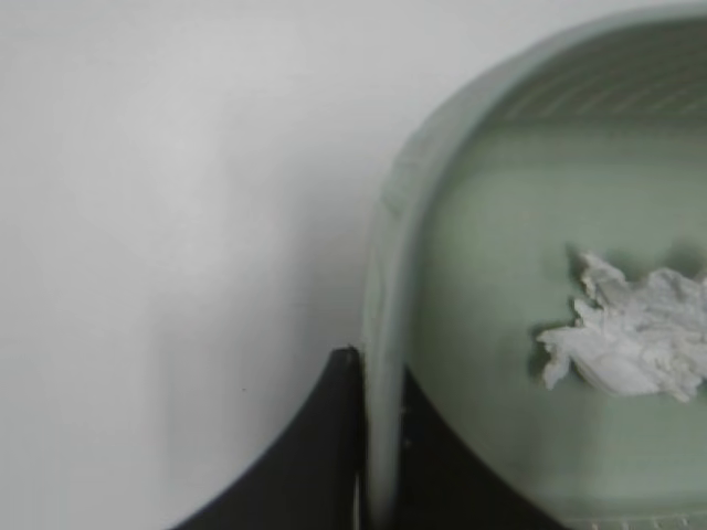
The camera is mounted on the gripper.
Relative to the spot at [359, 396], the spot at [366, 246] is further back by 9.7 cm.
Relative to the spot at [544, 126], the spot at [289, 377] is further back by 3.1 cm.
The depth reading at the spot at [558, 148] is 17.1 cm.
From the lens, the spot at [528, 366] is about 17.7 cm away.
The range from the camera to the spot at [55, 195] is 18.4 cm.
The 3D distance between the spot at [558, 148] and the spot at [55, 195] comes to 16.5 cm.
